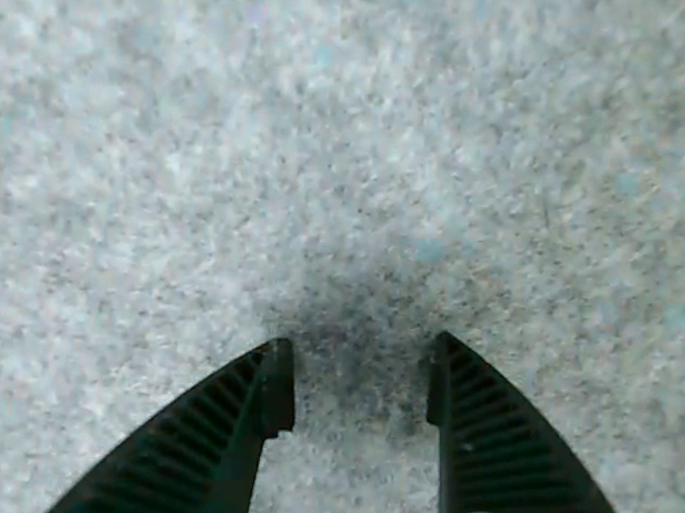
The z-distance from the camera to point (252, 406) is 0.104 metres.
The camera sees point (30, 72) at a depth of 0.101 metres.
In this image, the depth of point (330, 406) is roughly 0.125 metres.
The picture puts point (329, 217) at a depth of 0.112 metres.
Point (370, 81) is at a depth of 0.104 metres.
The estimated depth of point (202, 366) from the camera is 0.120 metres.
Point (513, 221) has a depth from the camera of 0.114 metres.
